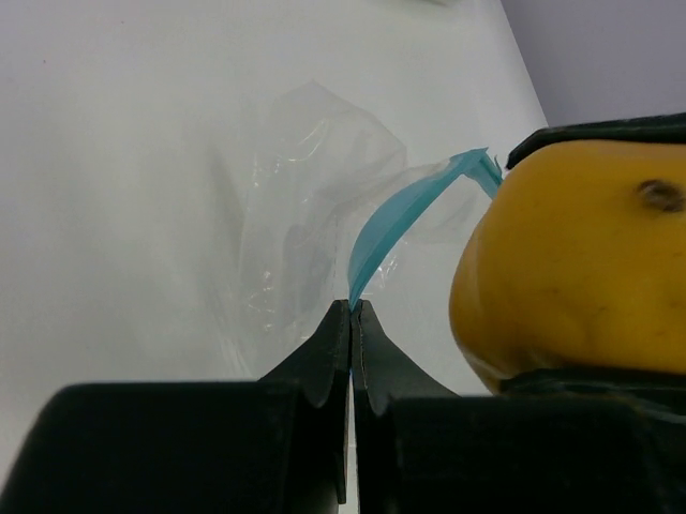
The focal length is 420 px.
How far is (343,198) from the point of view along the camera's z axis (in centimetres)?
36.4

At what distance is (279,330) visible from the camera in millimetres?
305

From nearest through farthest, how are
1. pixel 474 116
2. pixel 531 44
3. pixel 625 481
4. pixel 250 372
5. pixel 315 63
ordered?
pixel 625 481 < pixel 250 372 < pixel 315 63 < pixel 474 116 < pixel 531 44

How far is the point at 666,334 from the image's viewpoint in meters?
0.066

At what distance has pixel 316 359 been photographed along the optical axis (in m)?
0.092

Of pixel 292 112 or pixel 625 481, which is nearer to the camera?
pixel 625 481

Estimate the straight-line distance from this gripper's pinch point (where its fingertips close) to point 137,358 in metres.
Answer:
0.166

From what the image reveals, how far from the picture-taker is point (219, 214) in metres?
0.298

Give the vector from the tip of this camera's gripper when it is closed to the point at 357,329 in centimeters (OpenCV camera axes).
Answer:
(0.1, 0.0, -3.5)

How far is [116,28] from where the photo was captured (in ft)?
0.942

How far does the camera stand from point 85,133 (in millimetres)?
260

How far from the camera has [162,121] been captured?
29.0 cm

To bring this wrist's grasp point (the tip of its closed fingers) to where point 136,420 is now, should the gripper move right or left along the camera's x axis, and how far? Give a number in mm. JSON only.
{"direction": "left", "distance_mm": 18}

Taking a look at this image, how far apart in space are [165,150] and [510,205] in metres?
0.264

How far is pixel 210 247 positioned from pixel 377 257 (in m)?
0.180

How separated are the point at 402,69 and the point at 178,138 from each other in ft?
0.891

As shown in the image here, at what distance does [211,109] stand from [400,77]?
0.741 ft

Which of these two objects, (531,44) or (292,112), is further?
(531,44)

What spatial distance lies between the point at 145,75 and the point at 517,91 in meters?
0.507

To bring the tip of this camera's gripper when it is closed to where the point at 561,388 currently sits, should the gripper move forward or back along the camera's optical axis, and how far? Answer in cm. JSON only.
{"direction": "back", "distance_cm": 8.0}

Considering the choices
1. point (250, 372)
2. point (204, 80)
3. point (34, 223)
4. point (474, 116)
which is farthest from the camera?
point (474, 116)

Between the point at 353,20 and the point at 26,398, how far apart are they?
420mm

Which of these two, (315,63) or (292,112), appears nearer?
(292,112)

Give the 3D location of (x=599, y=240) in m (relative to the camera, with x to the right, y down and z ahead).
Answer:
(0.044, -0.003, 0.073)

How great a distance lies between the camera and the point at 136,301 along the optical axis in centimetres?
25.5

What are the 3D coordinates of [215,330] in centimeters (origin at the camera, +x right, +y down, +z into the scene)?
(-8.8, 4.8, 27.9)

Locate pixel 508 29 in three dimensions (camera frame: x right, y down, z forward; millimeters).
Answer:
(244, -349, 633)
